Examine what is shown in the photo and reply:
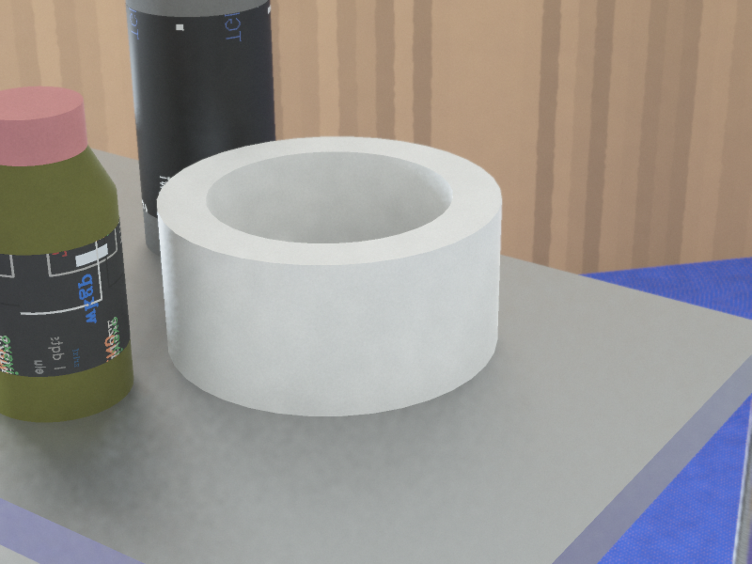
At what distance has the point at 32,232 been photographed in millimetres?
390

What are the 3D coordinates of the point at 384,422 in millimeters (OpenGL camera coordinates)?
(3, -40, -414)

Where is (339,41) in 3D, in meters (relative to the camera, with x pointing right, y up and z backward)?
(-0.092, 0.614, -3.688)

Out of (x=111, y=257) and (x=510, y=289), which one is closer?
(x=111, y=257)

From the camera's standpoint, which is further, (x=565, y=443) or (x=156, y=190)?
(x=156, y=190)

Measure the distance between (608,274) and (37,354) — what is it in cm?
379.9

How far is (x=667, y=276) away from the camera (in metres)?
4.107

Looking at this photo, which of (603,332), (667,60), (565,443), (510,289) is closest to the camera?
(565,443)

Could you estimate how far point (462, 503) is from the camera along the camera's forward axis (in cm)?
37.6

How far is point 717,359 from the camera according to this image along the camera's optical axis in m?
0.446

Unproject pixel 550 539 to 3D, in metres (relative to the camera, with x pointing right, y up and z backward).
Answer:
(0.044, -0.064, -0.362)

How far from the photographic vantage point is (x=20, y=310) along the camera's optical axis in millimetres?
400

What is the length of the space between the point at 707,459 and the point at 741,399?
2.876m

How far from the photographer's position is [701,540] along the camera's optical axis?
2.956 meters

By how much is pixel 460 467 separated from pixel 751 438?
13.6 cm

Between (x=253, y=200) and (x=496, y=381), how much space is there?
0.339ft

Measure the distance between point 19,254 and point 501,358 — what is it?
150 millimetres

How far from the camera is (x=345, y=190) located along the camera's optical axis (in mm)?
484

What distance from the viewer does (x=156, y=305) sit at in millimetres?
484

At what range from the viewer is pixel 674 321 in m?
0.470

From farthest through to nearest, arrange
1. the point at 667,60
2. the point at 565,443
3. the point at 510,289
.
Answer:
the point at 667,60 > the point at 510,289 > the point at 565,443

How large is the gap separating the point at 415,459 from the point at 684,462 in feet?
0.271

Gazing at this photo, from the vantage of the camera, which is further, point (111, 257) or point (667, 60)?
point (667, 60)
